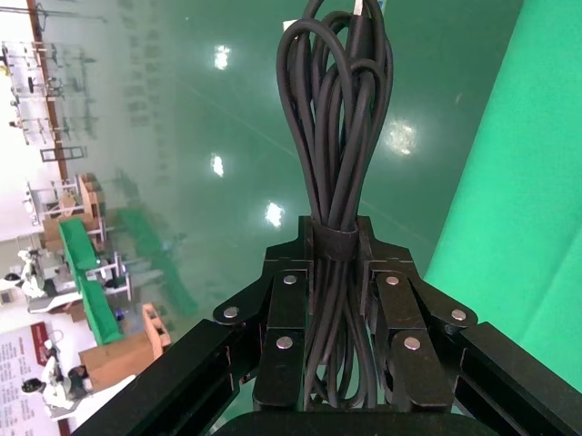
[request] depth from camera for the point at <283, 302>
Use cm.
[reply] 11.1
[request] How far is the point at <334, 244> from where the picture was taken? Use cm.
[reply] 15.0
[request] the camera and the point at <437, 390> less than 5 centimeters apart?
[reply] Nope.
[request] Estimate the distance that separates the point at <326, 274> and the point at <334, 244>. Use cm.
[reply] 1.3
